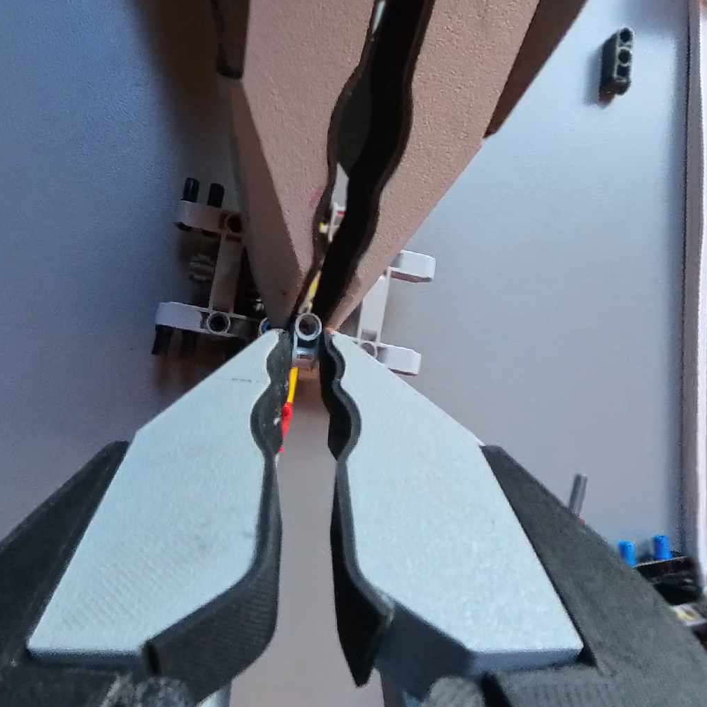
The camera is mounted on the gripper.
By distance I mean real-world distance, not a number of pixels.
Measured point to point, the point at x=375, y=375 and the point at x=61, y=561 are 66 mm apart.
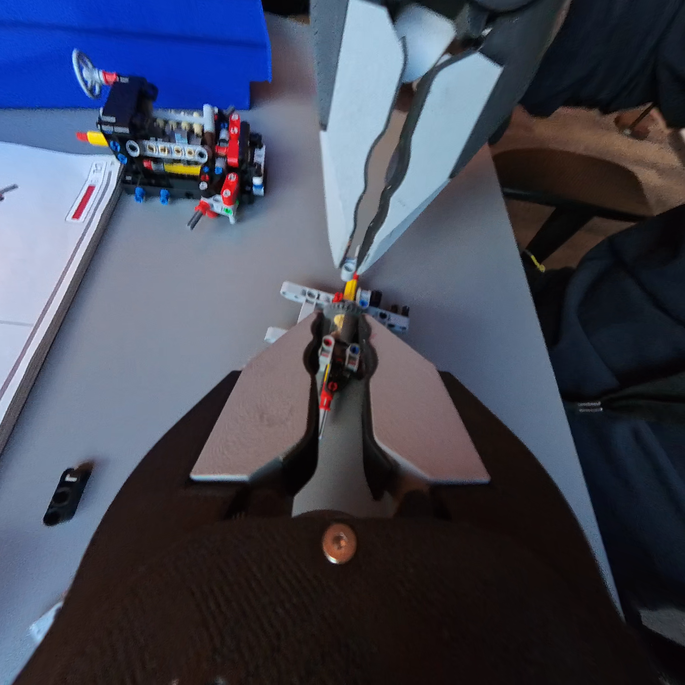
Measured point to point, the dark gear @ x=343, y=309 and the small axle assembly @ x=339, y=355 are 27 mm apart.
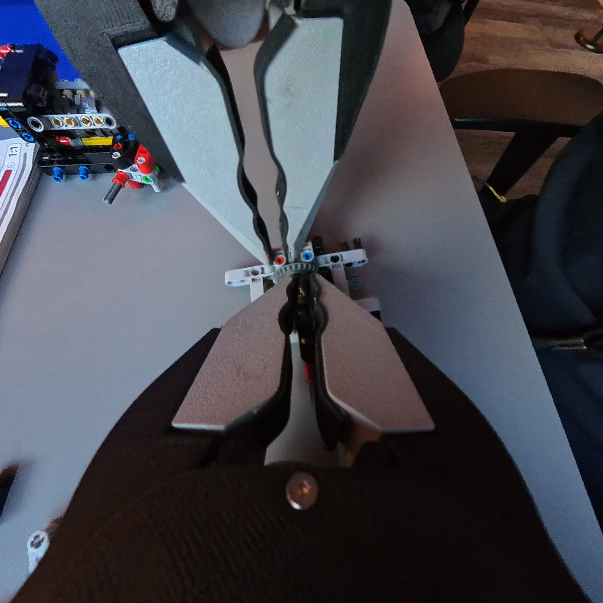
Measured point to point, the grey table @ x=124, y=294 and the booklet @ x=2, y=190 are 110 mm apart.
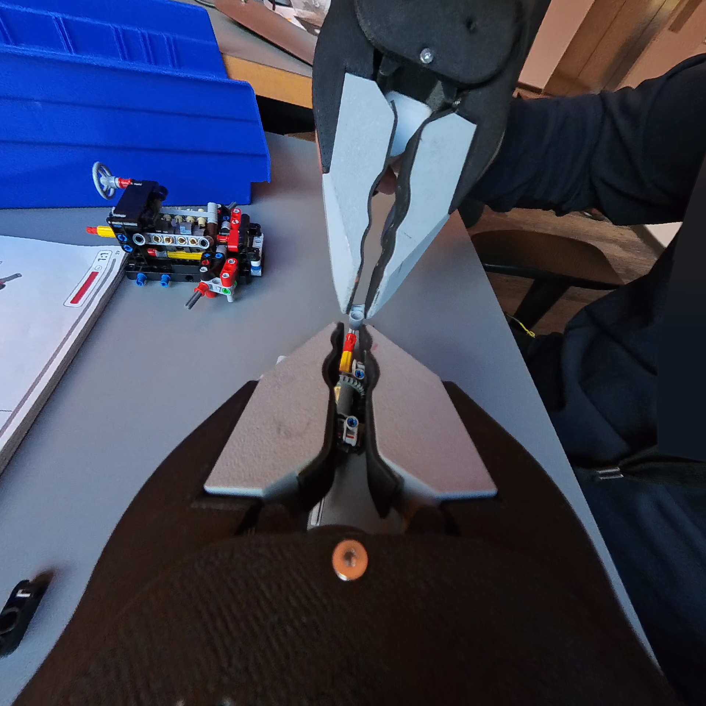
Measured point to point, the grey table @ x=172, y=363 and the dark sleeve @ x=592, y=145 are 417 mm apart.
